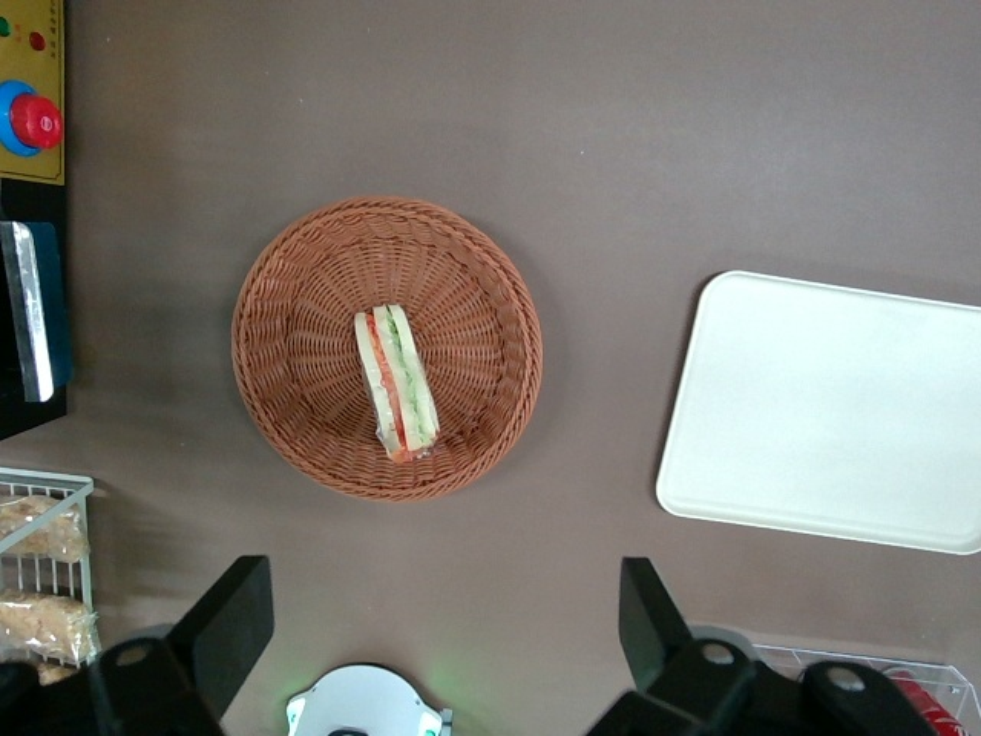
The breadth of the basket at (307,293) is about 12 inches.
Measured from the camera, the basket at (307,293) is 23 inches away.
